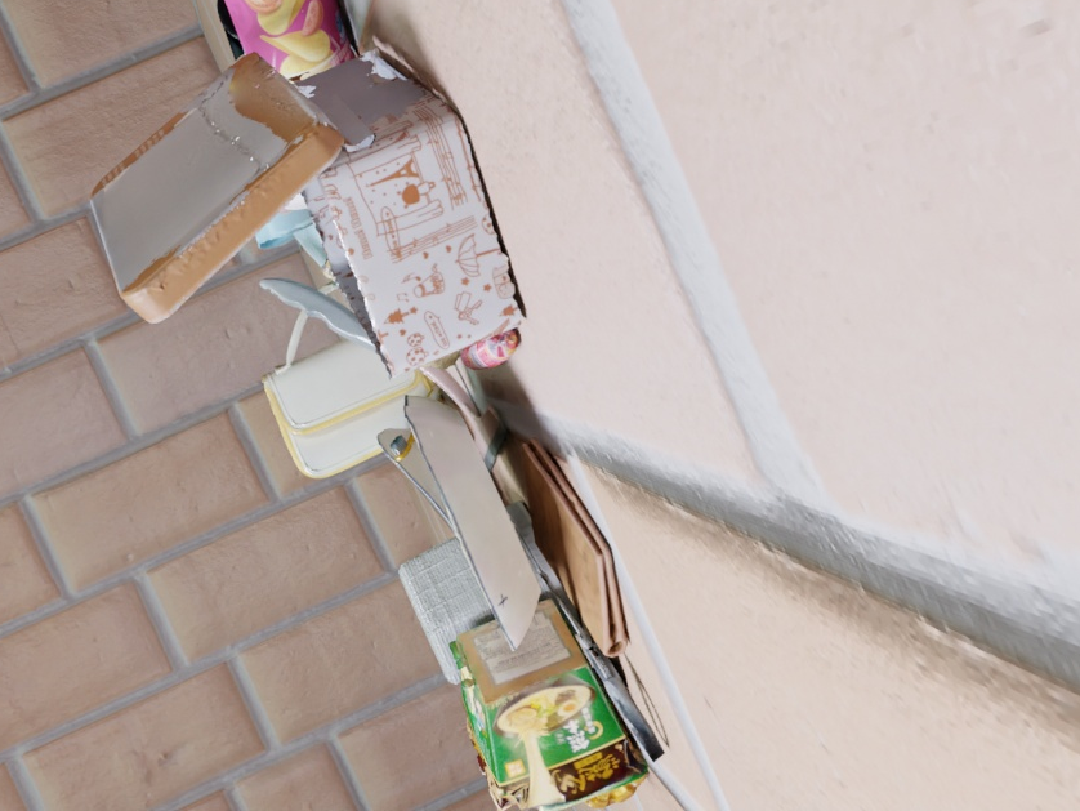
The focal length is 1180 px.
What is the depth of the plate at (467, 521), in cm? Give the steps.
Opposite edges: (410, 397), (525, 636)
True size across the line of sight ≈ 17.9 cm
Size in the image = sqrt((525 - 410)^2 + (636 - 397)^2) = 265 px
Distance from the camera = focal length * true size / size in the image = 1180 * 17.9 / 265 = 79.7 cm
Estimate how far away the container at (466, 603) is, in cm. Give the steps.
Opposite edges: (423, 631), (547, 565)
True size across the line of sight ≈ 11.2 cm
Size in the image = sqrt((547 - 423)^2 + (631 - 565)^2) = 140 px
Distance from the camera = focal length * true size / size in the image = 1180 * 11.2 / 140 = 94.4 cm
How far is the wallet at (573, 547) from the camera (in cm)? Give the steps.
Opposite edges: (516, 445), (629, 640)
True size across the line of sight ≈ 14.2 cm
Size in the image = sqrt((629 - 516)^2 + (640 - 445)^2) = 225 px
Distance from the camera = focal length * true size / size in the image = 1180 * 14.2 / 225 = 74.5 cm
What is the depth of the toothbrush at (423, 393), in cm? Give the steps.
Opposite edges: (442, 391), (391, 457)
True size across the line of sight ≈ 7.6 cm
Size in the image = sqrt((442 - 391)^2 + (457 - 391)^2) = 83 px
Distance from the camera = focal length * true size / size in the image = 1180 * 7.6 / 83 = 108.0 cm
